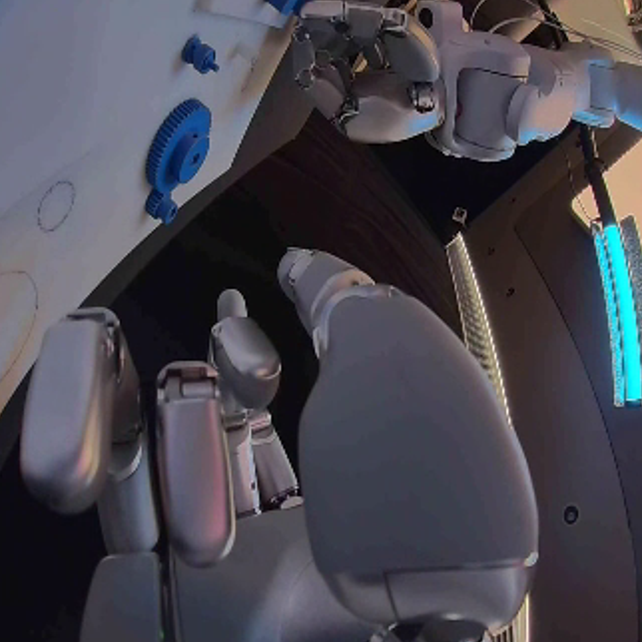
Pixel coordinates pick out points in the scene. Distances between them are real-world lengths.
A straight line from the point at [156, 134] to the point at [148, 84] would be 0.038 metres long.
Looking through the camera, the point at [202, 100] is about 0.166 metres away.
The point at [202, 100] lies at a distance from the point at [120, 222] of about 0.093 metres.
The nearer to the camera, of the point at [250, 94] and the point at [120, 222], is the point at [120, 222].
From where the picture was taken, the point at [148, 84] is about 0.105 metres away.
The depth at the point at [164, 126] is 0.139 metres.
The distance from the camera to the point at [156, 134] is 0.139 metres.
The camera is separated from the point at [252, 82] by 0.224 metres.
